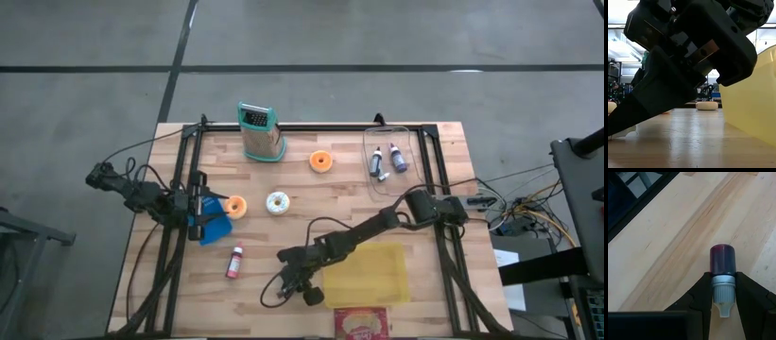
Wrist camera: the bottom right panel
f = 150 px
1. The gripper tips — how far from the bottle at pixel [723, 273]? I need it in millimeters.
11 millimeters
